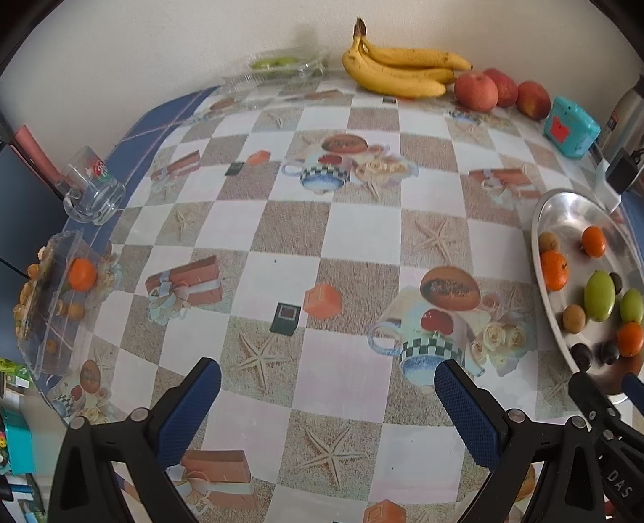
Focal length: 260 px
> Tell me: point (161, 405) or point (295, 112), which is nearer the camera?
Point (161, 405).
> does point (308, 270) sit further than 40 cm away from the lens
Nope.
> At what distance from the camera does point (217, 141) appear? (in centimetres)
32.4 cm.
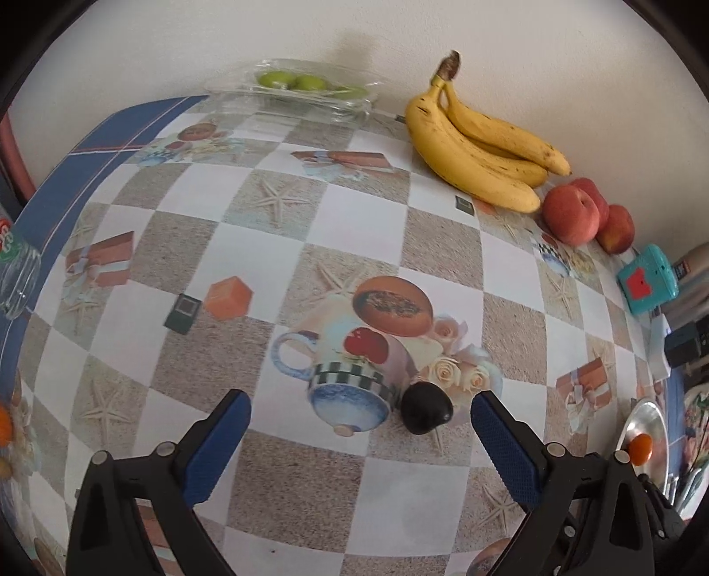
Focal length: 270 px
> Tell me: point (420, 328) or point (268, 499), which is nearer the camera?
Point (268, 499).
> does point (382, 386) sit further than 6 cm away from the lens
Yep.
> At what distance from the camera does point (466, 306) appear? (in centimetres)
17.8 cm.
